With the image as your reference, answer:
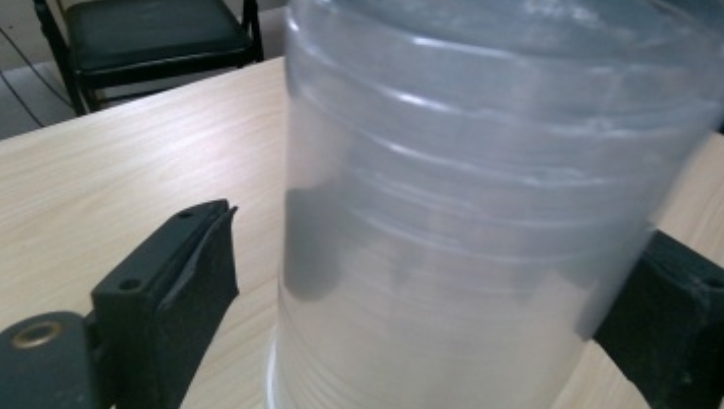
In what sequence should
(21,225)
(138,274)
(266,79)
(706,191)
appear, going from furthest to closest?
1. (266,79)
2. (706,191)
3. (21,225)
4. (138,274)

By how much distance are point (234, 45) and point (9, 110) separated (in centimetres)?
65.1

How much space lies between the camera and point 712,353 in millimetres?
68

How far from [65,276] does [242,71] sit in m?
0.249

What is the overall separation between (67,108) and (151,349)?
1.437m

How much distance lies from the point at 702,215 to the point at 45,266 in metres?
0.420

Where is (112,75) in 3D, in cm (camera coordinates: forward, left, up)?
(89.6, 51.9, 26.8)

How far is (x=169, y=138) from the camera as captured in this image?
329 millimetres

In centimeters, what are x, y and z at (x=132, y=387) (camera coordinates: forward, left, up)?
(6.5, 3.4, -2.7)

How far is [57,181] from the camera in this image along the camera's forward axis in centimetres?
28.7

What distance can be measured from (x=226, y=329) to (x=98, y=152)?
18.1 centimetres

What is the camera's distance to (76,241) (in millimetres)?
252

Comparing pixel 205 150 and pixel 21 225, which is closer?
pixel 21 225

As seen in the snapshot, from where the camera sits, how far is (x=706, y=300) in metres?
0.066

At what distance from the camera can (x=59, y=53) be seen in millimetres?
898

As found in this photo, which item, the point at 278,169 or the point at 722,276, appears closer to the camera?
the point at 722,276

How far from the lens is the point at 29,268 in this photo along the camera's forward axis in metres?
0.236

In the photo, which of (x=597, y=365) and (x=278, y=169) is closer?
(x=597, y=365)

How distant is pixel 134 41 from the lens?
946mm

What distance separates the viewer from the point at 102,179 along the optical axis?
29.2 cm

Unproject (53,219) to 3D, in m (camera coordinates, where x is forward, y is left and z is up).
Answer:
(0.263, 0.188, -0.009)

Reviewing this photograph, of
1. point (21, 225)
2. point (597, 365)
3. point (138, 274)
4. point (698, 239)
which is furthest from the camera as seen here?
point (698, 239)
